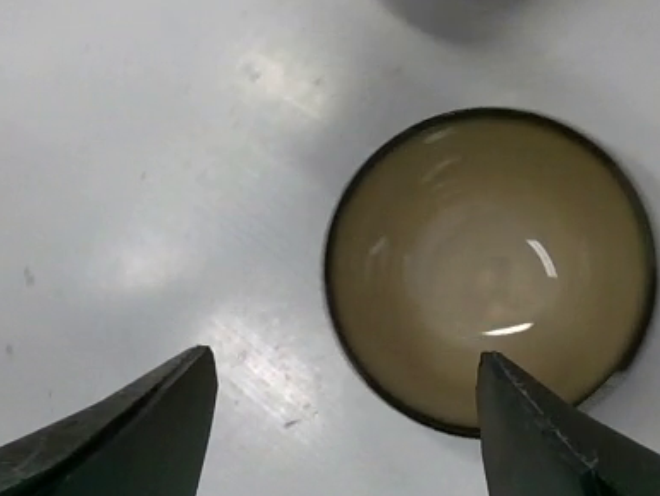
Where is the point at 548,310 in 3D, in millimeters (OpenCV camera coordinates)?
(98, 28, 296)

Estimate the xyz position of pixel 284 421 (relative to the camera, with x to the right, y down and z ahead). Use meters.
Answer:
(-0.022, 0.085, 0.327)

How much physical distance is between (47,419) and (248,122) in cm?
19.0

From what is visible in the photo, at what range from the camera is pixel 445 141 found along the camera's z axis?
0.876 feet

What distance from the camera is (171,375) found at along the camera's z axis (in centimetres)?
12.3

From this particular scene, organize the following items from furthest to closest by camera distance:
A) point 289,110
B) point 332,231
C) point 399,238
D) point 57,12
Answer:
point 57,12
point 289,110
point 399,238
point 332,231

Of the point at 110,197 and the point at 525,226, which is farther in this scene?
the point at 110,197

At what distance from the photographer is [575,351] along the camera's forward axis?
0.887 ft

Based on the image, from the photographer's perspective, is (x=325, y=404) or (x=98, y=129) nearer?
(x=325, y=404)

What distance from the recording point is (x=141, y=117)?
36.5 cm

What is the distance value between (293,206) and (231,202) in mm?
33

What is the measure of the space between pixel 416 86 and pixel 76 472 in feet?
0.92

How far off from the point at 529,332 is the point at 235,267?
147mm

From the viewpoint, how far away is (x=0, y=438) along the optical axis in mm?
365

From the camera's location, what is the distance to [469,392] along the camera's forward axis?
280mm

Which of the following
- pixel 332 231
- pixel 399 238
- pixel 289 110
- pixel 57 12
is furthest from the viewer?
pixel 57 12

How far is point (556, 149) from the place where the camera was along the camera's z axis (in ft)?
0.84

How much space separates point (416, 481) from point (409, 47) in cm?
20.9

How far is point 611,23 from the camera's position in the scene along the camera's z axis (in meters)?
0.31

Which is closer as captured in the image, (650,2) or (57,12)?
(650,2)

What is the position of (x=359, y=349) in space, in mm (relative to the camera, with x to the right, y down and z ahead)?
(12, 41, 267)

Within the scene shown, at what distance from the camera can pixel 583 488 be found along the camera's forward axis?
0.07m

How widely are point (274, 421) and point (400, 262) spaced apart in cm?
10.1
